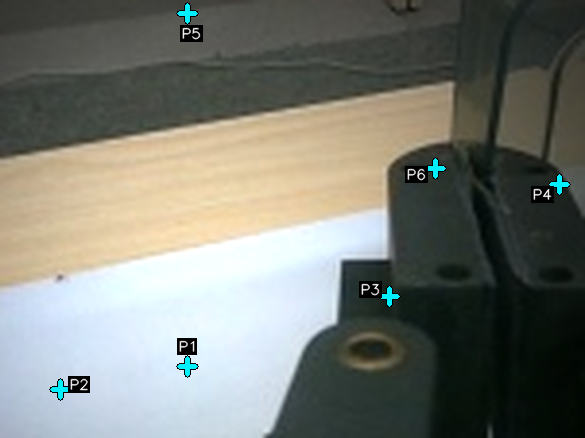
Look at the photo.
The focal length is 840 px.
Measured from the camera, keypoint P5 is 1.745 metres away.
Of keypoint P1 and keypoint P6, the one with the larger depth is keypoint P1.
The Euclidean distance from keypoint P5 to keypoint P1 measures 1.570 metres.
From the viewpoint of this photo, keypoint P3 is 0.087 metres away.
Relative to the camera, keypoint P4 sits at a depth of 0.095 metres.
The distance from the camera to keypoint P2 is 0.254 metres.
